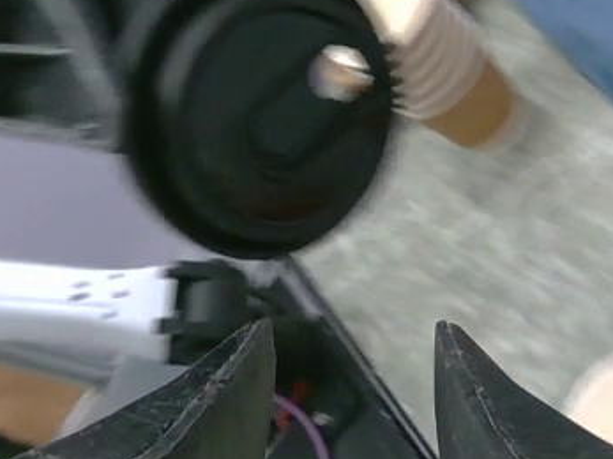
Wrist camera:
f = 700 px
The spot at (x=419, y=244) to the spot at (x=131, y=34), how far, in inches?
approx 17.6 in

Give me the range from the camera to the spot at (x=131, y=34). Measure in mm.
It's 186 mm away.

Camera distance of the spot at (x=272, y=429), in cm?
It's 63.2 cm away.

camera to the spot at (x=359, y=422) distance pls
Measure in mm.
566 mm, roughly.

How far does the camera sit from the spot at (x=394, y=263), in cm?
61.8 cm from the camera.

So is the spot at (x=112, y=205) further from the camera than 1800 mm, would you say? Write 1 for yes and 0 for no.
0

